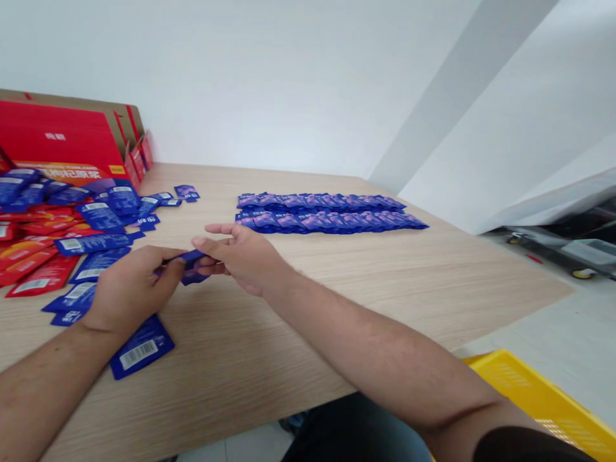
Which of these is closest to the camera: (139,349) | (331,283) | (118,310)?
(118,310)

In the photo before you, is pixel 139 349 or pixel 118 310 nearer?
pixel 118 310

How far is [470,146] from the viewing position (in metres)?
1.066

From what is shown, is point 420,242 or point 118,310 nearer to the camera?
point 118,310

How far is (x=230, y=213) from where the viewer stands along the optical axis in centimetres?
56.0

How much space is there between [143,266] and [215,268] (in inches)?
3.36

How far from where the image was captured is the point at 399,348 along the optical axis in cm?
21.7

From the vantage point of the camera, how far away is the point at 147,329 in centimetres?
23.5

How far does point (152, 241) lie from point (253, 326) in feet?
1.023

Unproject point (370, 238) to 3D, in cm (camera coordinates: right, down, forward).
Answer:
(16.9, 2.9, 60.8)

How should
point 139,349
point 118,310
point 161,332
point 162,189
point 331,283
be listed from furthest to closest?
point 162,189 > point 331,283 > point 161,332 > point 139,349 > point 118,310

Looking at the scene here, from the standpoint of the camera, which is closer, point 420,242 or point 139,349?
point 139,349

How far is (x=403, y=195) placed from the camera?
48.14 inches

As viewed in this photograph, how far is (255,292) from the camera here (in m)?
0.235

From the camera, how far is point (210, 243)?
0.224 metres

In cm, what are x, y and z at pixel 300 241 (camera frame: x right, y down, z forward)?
(-2.2, 3.6, 52.3)

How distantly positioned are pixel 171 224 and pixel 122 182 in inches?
8.81

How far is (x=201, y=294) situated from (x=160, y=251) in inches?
6.12

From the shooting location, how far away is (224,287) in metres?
0.343

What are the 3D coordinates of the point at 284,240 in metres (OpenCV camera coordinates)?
(-0.064, 0.033, 0.513)

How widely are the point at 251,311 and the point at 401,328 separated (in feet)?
0.691

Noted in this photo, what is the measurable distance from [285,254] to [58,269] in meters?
0.412

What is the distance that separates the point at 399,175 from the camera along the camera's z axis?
1202mm
